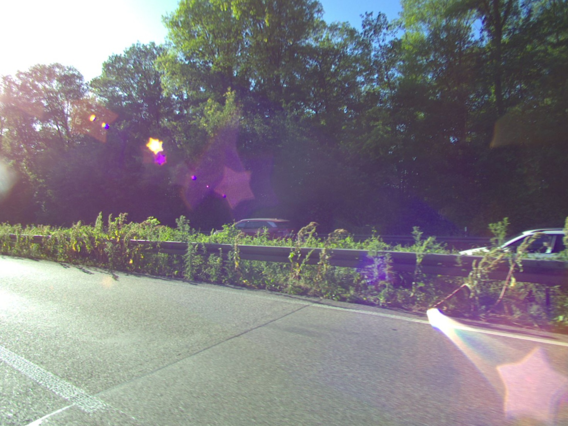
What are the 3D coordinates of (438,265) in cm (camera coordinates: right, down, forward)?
(227, 75, 591)

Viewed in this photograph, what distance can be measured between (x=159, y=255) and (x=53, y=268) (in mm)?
3428

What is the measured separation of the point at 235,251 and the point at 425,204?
20.7 metres

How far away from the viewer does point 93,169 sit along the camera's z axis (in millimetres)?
39720

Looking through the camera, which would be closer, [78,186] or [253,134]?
[253,134]

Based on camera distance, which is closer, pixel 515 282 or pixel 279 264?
pixel 515 282

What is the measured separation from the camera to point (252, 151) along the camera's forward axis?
1095 inches

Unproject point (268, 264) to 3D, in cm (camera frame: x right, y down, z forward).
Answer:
(-35, 110, 851)

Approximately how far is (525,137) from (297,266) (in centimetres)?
2065

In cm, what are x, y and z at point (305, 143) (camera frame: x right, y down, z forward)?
(153, -494, 2831)

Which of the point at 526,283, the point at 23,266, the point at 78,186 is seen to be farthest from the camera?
the point at 78,186

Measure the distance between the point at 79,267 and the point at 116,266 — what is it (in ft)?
5.21

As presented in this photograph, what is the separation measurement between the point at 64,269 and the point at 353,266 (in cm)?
828

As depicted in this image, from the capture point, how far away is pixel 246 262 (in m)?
8.67

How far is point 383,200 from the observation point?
85.5 ft

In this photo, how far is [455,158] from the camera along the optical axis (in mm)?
26152

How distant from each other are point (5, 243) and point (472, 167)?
26944 millimetres

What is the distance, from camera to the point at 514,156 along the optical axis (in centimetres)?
2308

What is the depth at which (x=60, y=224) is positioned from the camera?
45.0m

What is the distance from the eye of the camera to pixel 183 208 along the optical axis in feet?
115

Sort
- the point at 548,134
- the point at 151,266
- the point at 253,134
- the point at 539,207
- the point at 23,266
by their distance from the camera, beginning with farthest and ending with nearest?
the point at 253,134 → the point at 548,134 → the point at 539,207 → the point at 23,266 → the point at 151,266

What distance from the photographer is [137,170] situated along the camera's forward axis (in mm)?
37216

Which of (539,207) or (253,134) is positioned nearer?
(539,207)
